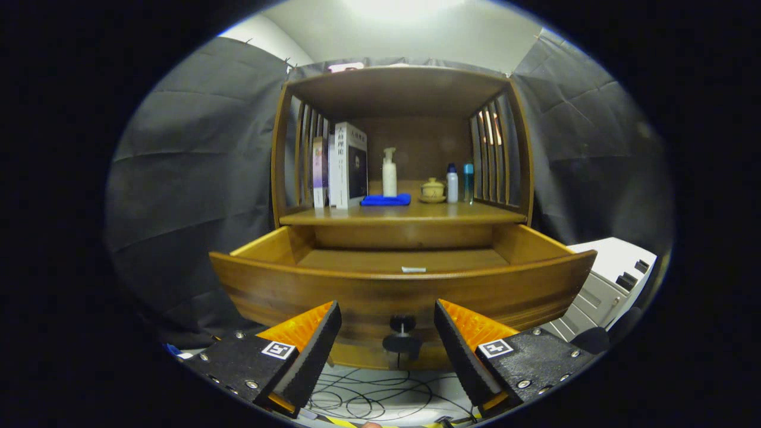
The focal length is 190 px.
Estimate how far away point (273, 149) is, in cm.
33.2
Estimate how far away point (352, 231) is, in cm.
48.7
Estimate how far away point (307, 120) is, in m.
0.452
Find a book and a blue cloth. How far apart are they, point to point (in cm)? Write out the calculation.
Book: pixel (349, 183), depth ≈ 51.2 cm
Blue cloth: pixel (373, 200), depth ≈ 56.0 cm
Offset in the image plane ≈ 7.8 cm
Depth offset = 56.0 − 51.2 = 4.8 cm
Straight-line distance = √(offset in the image plane² + depth offset²) = √(7.8² + 4.8²) = 9.2 cm
